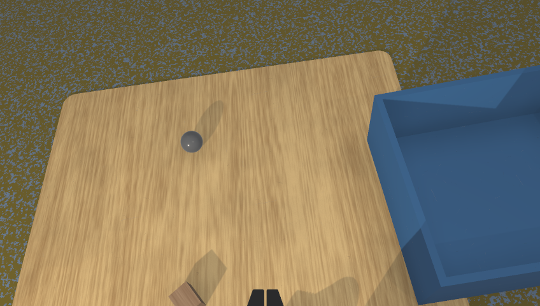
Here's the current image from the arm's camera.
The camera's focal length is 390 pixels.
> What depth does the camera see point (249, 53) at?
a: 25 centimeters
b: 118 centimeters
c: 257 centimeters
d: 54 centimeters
d
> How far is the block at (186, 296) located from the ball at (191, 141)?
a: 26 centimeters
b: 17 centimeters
b
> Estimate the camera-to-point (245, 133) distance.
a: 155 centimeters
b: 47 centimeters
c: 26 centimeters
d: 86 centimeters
b
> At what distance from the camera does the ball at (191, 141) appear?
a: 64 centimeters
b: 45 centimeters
b
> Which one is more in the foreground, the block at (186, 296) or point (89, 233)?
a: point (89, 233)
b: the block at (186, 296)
b
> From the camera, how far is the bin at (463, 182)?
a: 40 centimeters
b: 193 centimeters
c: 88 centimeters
a
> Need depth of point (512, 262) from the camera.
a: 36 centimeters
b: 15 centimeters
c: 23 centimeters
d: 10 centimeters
a
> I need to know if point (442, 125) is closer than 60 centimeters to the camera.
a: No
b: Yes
b
